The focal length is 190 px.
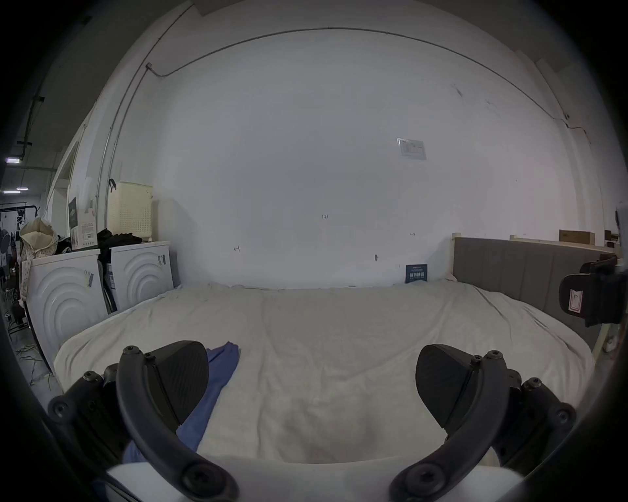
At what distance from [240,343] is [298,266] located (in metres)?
0.766

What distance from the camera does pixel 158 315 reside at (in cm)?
62.4

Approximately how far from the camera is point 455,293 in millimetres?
778

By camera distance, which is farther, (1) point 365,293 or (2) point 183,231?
(2) point 183,231

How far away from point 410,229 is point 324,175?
0.690 m

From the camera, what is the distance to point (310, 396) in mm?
317

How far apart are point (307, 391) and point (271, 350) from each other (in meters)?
0.189

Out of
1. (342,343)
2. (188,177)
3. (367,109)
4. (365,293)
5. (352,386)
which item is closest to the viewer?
(352,386)

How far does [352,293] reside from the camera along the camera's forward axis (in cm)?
100.8

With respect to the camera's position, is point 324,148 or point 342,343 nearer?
point 342,343

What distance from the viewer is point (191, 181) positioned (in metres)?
1.251

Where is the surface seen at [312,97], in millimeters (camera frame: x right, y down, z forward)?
(-10, -1188, 1108)

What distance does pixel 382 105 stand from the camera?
107.6 cm

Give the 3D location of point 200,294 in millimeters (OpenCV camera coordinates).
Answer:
(-675, 252, 961)

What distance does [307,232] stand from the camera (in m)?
1.220

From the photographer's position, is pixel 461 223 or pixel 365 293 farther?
pixel 461 223

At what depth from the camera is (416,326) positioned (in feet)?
1.847

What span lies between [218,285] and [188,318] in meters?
0.546

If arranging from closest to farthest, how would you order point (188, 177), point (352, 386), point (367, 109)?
point (352, 386) < point (367, 109) < point (188, 177)

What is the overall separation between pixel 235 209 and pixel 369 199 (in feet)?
3.048

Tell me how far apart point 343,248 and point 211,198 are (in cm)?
105.1

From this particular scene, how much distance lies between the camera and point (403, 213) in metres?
1.160

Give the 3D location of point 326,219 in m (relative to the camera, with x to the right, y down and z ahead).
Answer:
(0.081, -0.215, 1.203)
